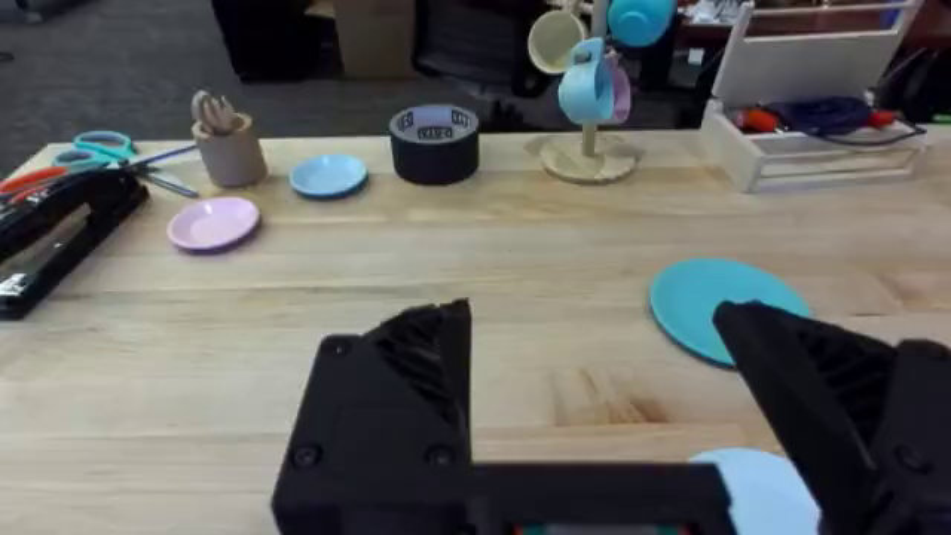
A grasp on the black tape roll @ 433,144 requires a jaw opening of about 9.0 cm.
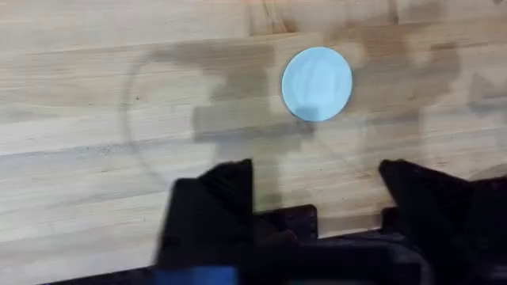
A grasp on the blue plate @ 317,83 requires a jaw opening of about 11.6 cm.
